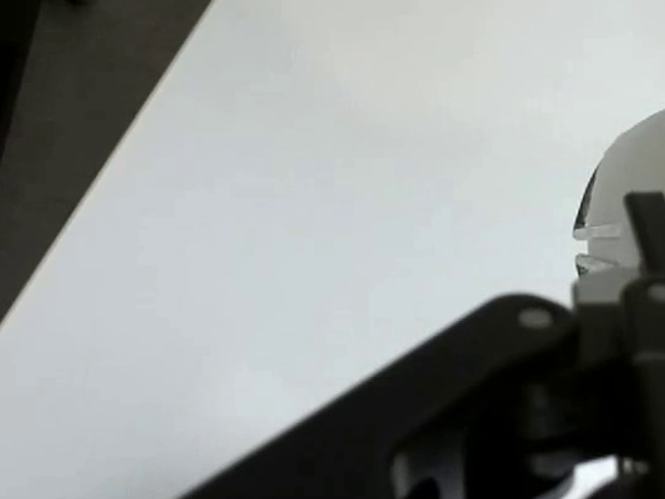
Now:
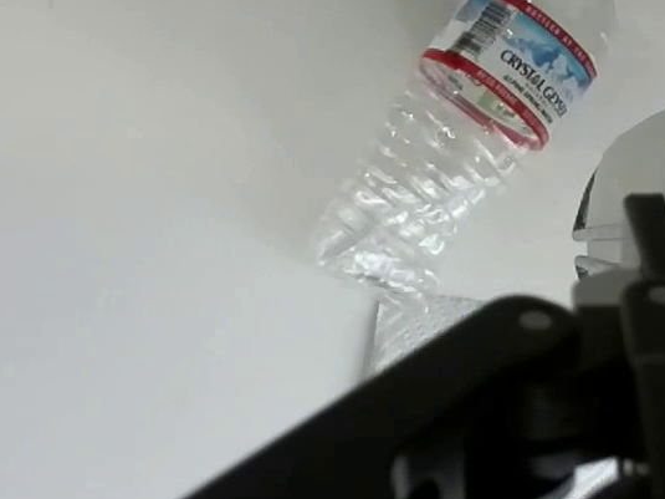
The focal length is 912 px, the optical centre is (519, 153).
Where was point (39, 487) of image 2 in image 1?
hidden
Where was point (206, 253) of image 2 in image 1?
out of view
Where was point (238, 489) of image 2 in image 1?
on the gripper
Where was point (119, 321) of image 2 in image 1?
out of view
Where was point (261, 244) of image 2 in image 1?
out of view
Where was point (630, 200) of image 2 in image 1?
on the gripper
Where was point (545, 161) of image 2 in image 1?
out of view
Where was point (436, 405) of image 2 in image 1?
on the gripper
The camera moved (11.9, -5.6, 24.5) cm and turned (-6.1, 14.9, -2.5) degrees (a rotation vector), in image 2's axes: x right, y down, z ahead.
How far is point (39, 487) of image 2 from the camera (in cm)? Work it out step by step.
Same point in image 1: hidden, so can't triangulate
Depth by eye: about 37.1 cm
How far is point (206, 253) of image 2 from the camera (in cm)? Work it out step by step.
Same point in image 1: out of view, so can't triangulate
Depth by eye: about 39.1 cm
